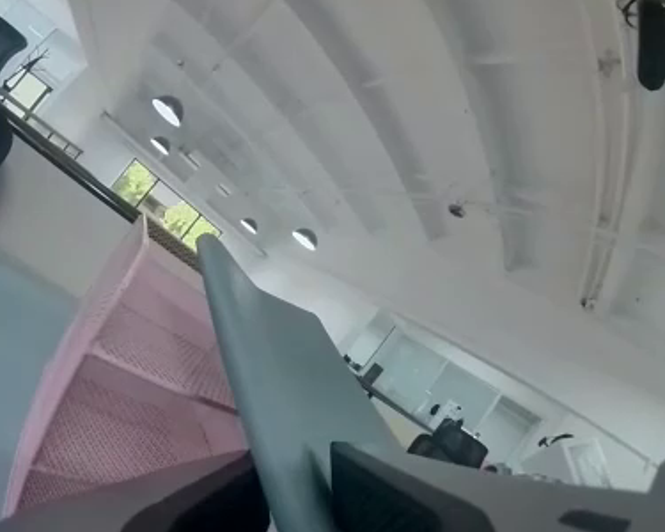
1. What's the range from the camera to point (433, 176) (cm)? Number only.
352.5
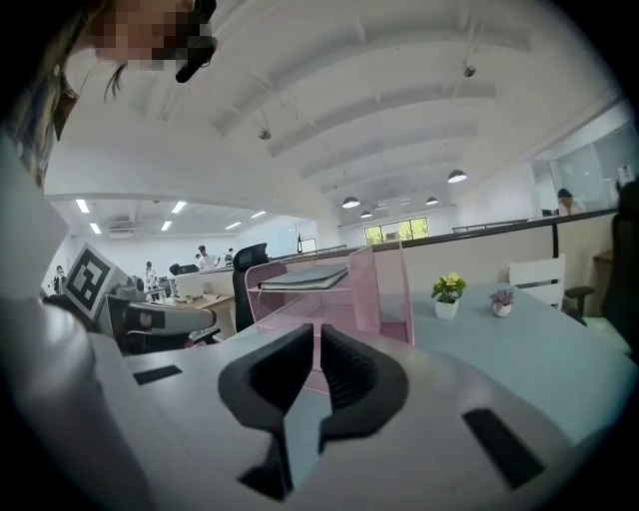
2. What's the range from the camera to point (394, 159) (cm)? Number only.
378.2
